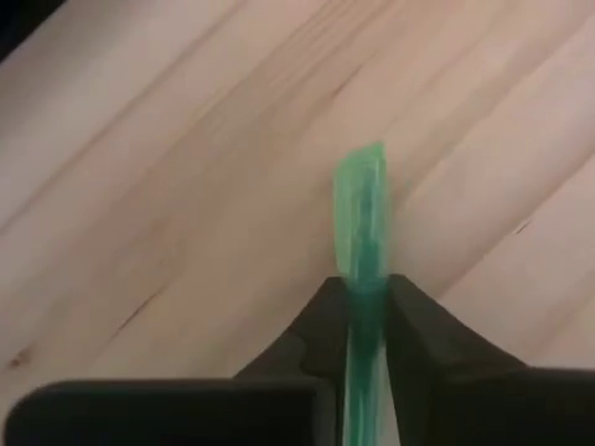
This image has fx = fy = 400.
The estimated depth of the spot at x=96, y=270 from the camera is 0.107 m.
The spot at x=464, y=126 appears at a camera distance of 0.101 m.
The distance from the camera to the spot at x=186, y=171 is 0.105 m.
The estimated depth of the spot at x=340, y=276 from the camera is 0.104 m.
